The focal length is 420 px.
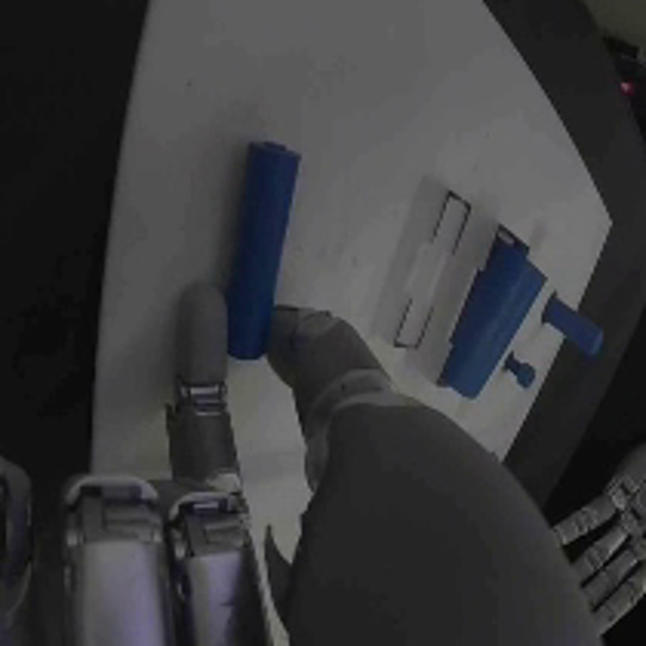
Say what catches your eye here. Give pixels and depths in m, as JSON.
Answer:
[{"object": "blue cylinder", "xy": [256, 247], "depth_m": 0.115}, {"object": "board", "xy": [346, 72], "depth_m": 0.127}]

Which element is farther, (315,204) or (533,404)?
(533,404)

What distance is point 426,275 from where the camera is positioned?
174 millimetres

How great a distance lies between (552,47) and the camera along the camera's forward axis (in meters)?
0.192

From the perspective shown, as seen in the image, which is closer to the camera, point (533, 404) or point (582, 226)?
point (582, 226)

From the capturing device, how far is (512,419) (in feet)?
1.102

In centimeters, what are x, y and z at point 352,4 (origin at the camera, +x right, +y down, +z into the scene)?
(1.1, -8.0, 11.9)

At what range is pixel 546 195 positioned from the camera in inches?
9.21

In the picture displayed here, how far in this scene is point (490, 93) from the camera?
0.566 ft

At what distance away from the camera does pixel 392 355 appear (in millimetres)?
191

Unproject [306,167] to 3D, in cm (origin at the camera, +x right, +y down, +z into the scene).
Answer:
(-0.5, -4.0, 13.0)

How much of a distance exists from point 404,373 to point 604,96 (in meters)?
0.224

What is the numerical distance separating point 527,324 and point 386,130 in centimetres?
17.8

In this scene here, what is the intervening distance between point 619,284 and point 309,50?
0.478m

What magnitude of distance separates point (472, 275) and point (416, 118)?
63 millimetres

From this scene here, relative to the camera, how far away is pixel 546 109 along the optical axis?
0.672 feet

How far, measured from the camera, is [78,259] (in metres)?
0.097

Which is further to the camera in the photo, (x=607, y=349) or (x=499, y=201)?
(x=607, y=349)
